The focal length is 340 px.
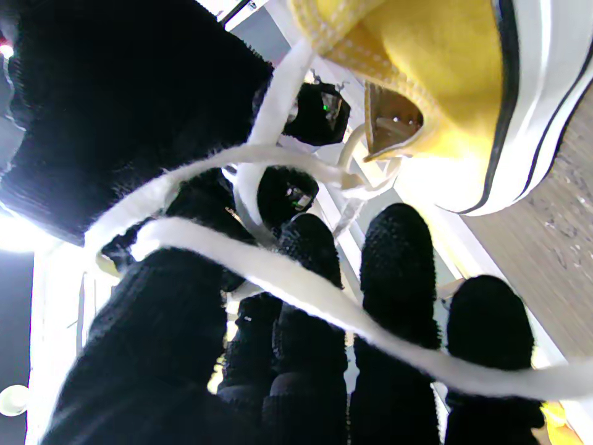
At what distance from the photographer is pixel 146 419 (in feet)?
0.21

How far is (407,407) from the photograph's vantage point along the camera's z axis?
0.09 metres

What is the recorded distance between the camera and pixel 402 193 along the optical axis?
582mm

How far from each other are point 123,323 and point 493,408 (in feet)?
0.31

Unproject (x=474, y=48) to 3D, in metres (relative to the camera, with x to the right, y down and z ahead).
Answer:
(0.039, -0.038, 0.073)

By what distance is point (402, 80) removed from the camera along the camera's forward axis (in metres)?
0.08

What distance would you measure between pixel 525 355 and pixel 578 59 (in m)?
0.08

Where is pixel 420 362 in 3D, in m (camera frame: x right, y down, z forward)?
(0.035, 0.039, 0.090)

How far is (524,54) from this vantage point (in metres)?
0.07

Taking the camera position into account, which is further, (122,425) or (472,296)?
(472,296)

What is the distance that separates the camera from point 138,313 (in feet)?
0.25

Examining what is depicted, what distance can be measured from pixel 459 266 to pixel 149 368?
47.9 cm

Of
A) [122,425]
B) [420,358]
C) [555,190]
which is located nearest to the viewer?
[122,425]

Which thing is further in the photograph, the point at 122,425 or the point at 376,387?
the point at 376,387

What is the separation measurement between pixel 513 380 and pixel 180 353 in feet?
0.28

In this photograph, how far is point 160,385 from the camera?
7.1 centimetres

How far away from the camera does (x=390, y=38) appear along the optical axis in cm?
7.3

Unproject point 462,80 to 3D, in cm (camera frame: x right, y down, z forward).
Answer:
(4.0, -3.4, 8.1)

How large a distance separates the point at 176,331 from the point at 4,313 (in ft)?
10.34

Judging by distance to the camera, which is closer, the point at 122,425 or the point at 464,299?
the point at 122,425

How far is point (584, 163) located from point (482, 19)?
10.0cm

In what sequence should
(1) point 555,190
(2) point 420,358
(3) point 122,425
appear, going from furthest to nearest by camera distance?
(1) point 555,190, (2) point 420,358, (3) point 122,425

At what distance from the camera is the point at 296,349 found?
98 mm
